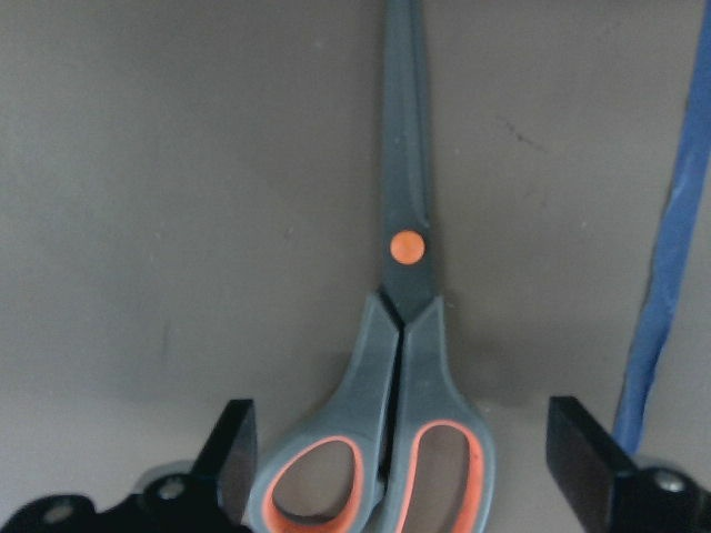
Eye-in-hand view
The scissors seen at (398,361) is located 2.8 cm from the end effector's fingertips.
